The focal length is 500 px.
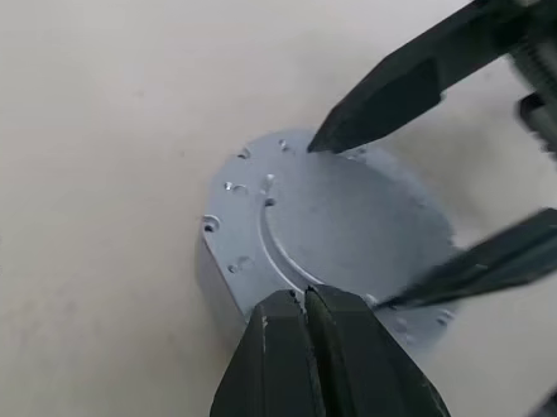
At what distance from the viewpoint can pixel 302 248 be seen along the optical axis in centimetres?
15.2

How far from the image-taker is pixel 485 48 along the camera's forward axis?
0.161 m

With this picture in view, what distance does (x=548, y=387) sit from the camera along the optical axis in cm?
19.1

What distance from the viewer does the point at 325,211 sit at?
16.2 cm

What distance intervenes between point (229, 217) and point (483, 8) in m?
0.096

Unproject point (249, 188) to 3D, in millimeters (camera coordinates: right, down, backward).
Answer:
(-9, -6, -163)

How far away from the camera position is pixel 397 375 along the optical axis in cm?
6.9

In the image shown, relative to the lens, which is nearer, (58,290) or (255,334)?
(255,334)

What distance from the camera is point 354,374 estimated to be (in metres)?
0.067

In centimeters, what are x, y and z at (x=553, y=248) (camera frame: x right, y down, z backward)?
(6.9, 1.0, -12.9)

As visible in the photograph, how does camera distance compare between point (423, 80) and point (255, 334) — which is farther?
point (423, 80)

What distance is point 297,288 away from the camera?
0.146 meters

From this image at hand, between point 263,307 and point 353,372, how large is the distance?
2.3 centimetres

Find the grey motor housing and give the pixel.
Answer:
[219,282]

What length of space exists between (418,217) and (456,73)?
47 millimetres

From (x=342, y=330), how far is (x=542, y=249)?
79mm

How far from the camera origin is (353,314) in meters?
0.080
